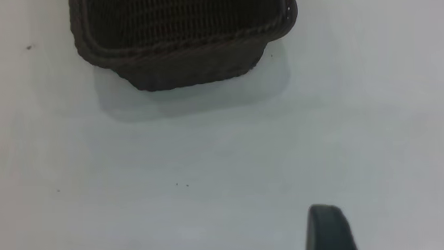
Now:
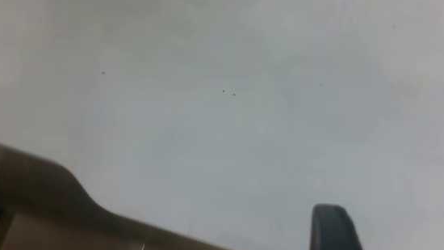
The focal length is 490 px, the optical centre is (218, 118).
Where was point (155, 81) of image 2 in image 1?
[110, 188]
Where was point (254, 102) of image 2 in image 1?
[207, 189]
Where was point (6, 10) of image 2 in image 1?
out of view
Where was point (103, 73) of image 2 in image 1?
[59, 191]
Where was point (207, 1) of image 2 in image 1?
[147, 107]
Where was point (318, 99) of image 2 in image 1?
[265, 175]
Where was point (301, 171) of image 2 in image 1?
[263, 246]
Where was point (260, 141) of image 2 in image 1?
[219, 225]
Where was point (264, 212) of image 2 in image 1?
out of view
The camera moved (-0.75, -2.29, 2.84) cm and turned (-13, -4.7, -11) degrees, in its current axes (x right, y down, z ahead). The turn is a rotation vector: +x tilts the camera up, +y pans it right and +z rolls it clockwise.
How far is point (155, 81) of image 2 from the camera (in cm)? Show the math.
Match in image 1: (110, 188)
Lens distortion: small
With the camera's turn undone = (110, 188) rotated by (13, 4.7, 11) degrees = (151, 59)
Parallax in y = 59 − 81 = -22 px
Pixels from centre = 59 − 118 = -59 px
Depth = (focal length × move down − pixels from centre × move ahead) / parallax = (490 × (-2.29) − (-59) × 2.84) / (-22) = (-1122.1 − (-167.56)) / (-22) = -954.54 / (-22) = 43.4 cm
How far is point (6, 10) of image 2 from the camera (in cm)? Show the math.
Match in image 1: out of view, so can't triangulate
Depth ≈ 44.8 cm
